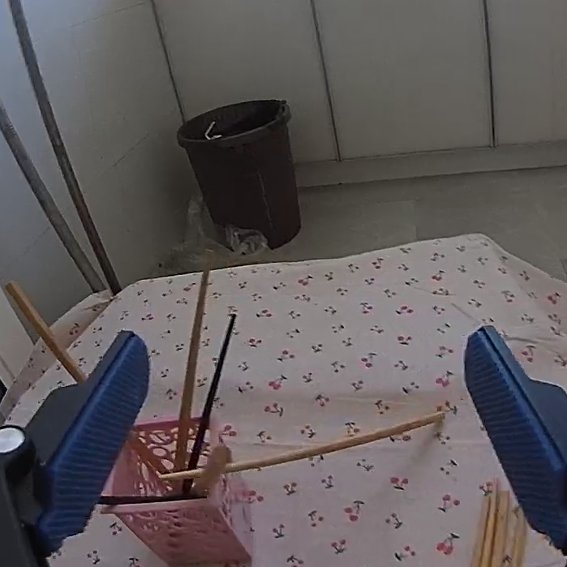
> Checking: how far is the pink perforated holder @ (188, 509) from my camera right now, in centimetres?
25.1 centimetres
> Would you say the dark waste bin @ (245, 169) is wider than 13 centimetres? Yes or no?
Yes
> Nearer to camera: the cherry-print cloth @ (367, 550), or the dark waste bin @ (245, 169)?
The cherry-print cloth
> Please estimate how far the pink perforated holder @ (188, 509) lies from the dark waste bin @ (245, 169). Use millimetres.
836 millimetres
